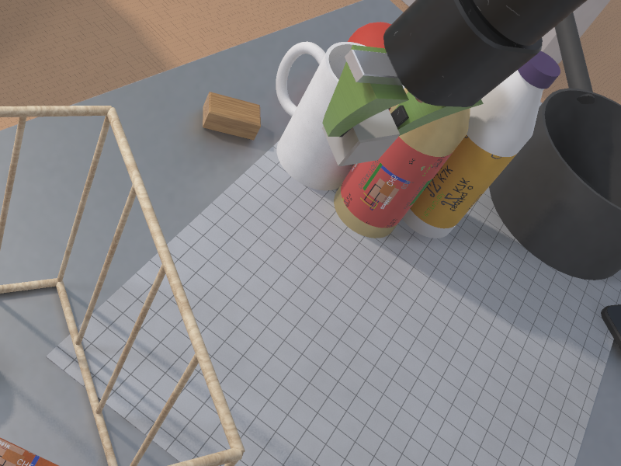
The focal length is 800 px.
Which is the closer of the two, pixel (570, 100) or the bottle at (483, 148)?
(A) pixel (570, 100)
(B) the bottle at (483, 148)
(B) the bottle at (483, 148)
How far is pixel (418, 391) from where the picture was taken?
(A) 2868 mm
(B) 6196 mm
(C) 614 mm
(D) 1327 mm
(C) 614 mm
is the block at (231, 116) further away than 1600 mm from cam
(A) Yes
(B) No
(B) No
Which one is closer up, pixel (510, 13) or pixel (65, 284)?
(A) pixel (65, 284)
(B) pixel (510, 13)
(B) pixel (510, 13)
How much more remote from the camera is pixel (134, 102) than pixel (113, 269)?
(A) 70 mm
(B) 111 mm
(B) 111 mm
Find the depth of pixel (552, 105).
(A) 1975 mm
(B) 514 mm
(C) 1260 mm
(D) 805 mm
(D) 805 mm
